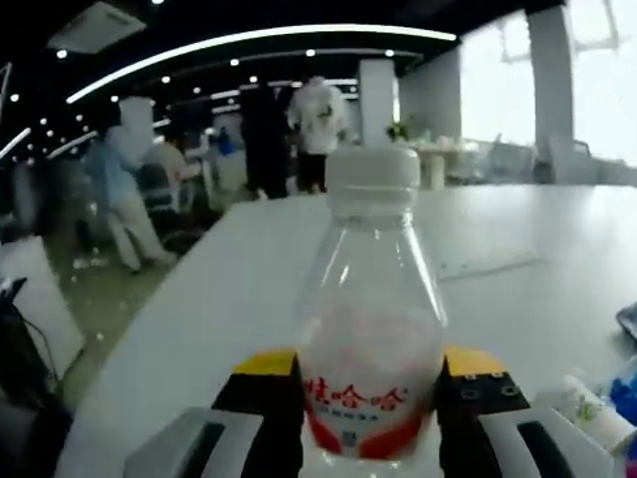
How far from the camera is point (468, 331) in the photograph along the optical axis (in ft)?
0.84

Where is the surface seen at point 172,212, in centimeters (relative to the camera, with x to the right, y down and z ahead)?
(-139.0, -23.0, 234.5)

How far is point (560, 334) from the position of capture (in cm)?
20.6

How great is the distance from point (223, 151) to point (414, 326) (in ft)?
16.21

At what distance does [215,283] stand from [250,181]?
2.12 m

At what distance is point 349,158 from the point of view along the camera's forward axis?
3.03 inches

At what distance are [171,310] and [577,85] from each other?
3193mm

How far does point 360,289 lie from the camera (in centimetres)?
7.8

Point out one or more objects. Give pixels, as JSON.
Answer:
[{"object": "water bottle", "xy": [370, 318]}]

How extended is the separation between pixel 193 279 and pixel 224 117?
5097mm

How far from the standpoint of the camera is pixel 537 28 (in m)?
1.61

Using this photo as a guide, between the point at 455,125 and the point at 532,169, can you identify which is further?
the point at 455,125

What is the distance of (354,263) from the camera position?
80 mm

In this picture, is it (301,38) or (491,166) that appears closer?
(491,166)

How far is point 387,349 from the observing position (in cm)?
7.3

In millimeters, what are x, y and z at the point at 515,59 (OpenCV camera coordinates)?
(2316, -2266, 2219)

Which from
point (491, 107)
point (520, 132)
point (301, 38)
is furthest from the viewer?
point (301, 38)

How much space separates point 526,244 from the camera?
425mm
